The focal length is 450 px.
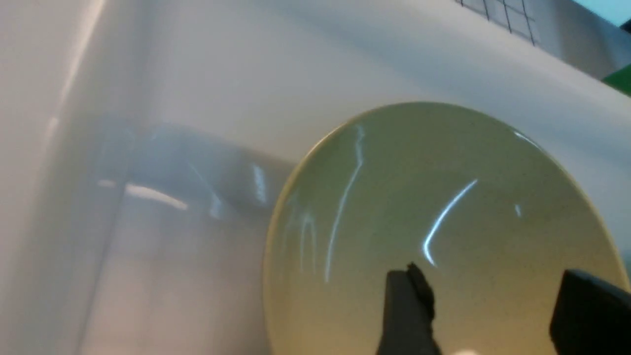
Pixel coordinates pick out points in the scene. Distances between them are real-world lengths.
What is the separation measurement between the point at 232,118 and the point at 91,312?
0.146 m

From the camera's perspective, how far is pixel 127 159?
10.26 inches

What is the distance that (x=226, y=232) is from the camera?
273 millimetres

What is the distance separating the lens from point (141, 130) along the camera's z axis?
0.272 meters

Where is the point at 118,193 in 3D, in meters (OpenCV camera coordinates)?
(-0.110, 0.006, 0.251)

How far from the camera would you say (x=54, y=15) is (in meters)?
0.273

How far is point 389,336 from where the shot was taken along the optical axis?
0.281 ft

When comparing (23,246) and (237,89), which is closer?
(23,246)

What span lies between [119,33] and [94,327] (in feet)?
0.595

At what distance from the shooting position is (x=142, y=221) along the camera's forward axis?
252 millimetres

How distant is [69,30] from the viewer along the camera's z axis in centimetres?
27.4

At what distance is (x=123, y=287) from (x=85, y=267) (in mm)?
22

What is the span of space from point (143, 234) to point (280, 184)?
0.094 meters

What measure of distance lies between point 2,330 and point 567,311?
0.231 metres

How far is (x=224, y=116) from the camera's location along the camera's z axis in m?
0.303

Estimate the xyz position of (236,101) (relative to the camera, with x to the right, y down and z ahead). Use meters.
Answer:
(-0.054, -0.057, 0.312)

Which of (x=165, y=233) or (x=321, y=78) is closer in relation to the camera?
(x=165, y=233)

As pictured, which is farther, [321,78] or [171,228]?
[321,78]

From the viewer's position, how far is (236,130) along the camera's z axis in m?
0.303

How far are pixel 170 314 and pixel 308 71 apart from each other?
0.206 meters

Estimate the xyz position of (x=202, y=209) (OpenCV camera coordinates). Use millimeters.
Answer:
(-68, 16, 271)
